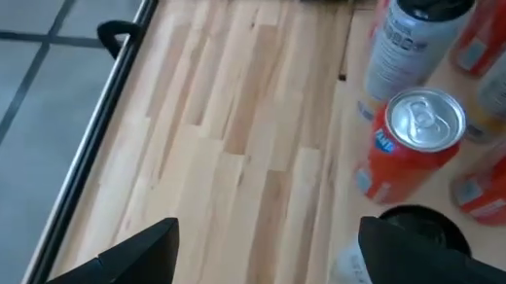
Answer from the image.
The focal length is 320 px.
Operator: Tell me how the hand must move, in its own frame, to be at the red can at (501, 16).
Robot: 23.3 centimeters right / 9.8 centimeters up / 23.4 centimeters forward
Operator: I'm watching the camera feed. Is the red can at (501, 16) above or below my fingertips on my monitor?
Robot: above
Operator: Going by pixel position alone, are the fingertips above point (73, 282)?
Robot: yes
